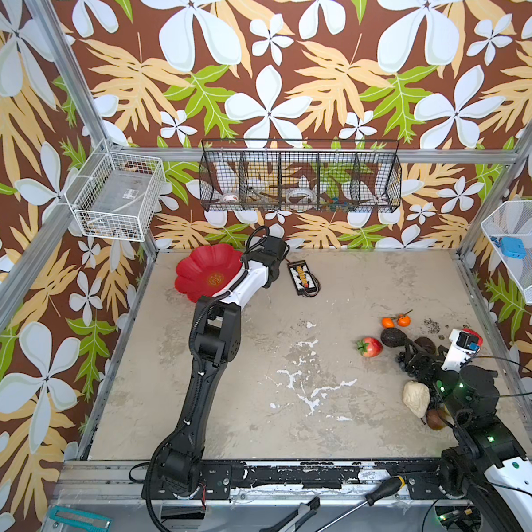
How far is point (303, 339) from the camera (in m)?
0.996
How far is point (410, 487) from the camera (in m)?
0.748
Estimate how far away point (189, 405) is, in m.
0.660
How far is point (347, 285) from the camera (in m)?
1.141
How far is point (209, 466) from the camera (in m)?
0.773
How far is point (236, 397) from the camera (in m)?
0.900
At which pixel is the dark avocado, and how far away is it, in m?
(393, 337), 0.943 m
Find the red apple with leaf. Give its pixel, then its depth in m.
(369, 347), 0.930 m
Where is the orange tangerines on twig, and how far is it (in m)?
(403, 320), 1.012 m
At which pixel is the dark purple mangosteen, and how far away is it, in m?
(425, 342), 0.932 m
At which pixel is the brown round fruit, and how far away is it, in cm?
(436, 421), 80.4 cm
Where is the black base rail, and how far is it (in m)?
(357, 480), 0.764 m
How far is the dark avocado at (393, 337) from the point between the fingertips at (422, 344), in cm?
14.9
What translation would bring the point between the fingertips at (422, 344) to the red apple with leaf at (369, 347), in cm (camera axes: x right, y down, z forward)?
-10.0, 3.4, 13.2
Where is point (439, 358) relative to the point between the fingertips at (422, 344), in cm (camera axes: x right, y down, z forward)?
-0.2, 1.3, -9.3
